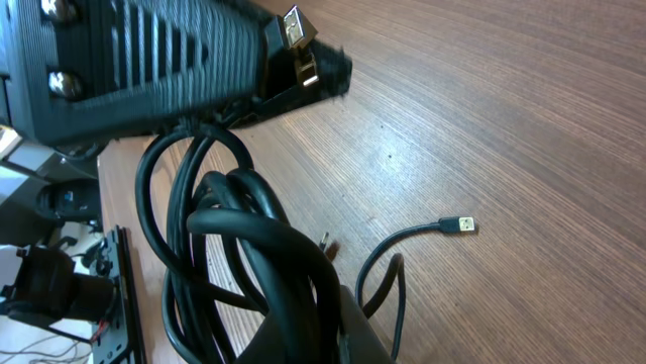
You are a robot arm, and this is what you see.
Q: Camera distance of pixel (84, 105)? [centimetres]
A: I'd say 9.5 cm.
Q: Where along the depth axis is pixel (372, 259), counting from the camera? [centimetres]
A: I'd estimate 34.9 cm.
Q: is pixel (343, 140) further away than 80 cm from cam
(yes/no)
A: no
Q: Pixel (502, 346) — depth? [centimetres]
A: About 26.5 cm.
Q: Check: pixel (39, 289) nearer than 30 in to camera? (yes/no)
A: yes
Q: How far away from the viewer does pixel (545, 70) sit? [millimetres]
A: About 349 mm from the camera.
